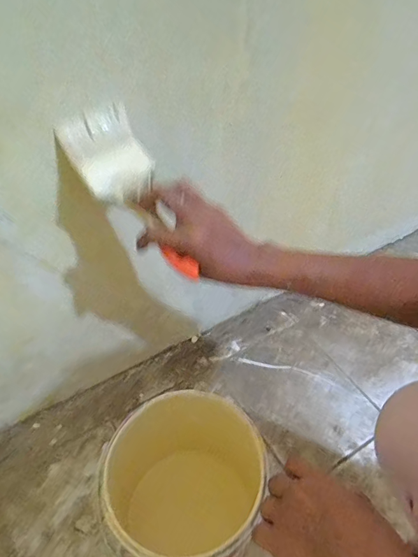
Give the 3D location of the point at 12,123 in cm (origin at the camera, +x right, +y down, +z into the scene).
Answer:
(-18.9, -14.9, 38.9)

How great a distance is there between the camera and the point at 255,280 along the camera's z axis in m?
0.411

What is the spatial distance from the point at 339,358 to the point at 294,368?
0.089 metres

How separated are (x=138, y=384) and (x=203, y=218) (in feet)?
1.360

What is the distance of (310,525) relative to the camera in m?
0.256

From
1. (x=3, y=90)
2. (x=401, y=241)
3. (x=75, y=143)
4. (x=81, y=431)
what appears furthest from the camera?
(x=401, y=241)

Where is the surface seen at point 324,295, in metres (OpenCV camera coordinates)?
(0.117, 0.017, 0.410)

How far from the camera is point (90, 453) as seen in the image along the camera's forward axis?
627 millimetres

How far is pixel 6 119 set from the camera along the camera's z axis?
0.384 m

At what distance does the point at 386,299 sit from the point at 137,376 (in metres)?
0.463

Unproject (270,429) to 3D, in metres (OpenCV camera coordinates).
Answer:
(0.100, 0.245, 0.657)

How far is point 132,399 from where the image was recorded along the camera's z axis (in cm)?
68.8

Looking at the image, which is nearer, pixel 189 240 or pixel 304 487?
pixel 304 487

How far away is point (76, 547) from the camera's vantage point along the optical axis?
1.761 feet

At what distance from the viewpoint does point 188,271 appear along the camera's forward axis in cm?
40.1

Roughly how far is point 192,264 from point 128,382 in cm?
38.5

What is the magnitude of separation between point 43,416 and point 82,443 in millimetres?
81

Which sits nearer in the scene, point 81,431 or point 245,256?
point 245,256

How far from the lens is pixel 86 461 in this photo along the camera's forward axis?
620mm

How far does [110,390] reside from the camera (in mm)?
696

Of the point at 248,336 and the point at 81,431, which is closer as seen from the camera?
the point at 81,431

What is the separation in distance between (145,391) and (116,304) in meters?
0.174

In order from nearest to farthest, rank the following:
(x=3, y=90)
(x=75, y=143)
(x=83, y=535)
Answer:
1. (x=3, y=90)
2. (x=75, y=143)
3. (x=83, y=535)
